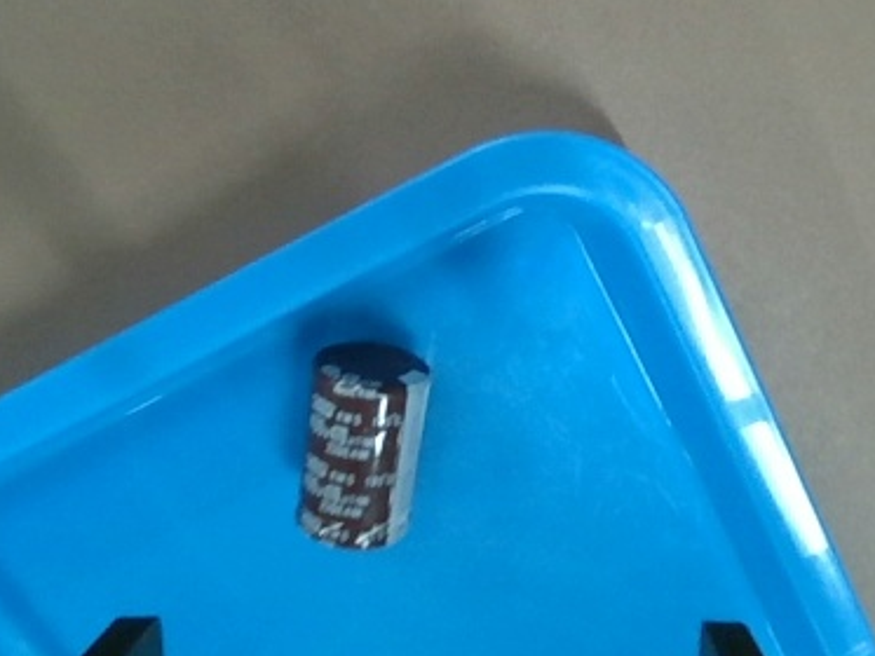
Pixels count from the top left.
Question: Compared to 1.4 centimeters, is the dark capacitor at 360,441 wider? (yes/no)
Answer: Yes.

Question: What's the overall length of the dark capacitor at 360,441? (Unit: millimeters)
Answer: Approximately 53 millimeters.

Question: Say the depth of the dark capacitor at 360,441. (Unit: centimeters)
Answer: Approximately 21.8 centimeters.

